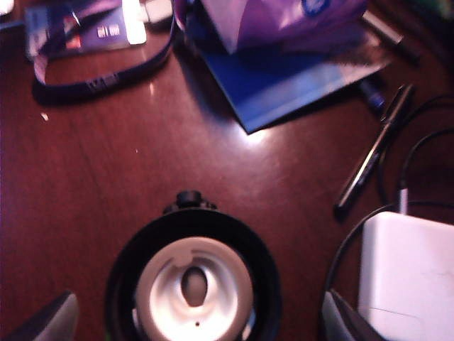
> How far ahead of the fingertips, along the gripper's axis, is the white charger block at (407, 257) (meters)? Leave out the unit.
0.08
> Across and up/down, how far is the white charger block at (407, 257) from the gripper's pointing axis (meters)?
0.12 right / 0.07 down
